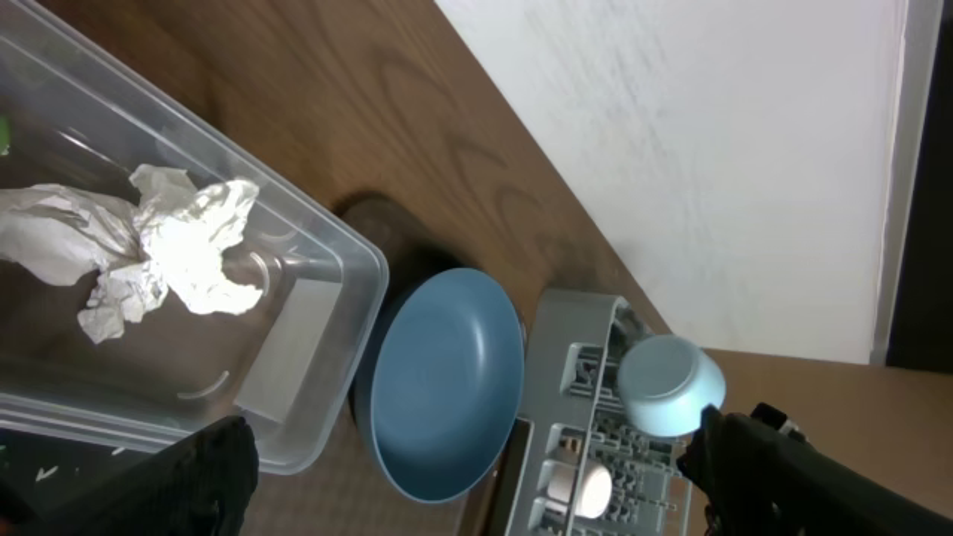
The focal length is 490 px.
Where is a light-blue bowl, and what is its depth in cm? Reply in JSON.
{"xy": [438, 384], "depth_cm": 47.3}
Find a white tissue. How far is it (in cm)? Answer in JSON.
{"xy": [75, 231], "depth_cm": 22.2}
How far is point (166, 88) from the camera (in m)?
0.287
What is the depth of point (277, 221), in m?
0.280
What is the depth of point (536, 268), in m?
0.624
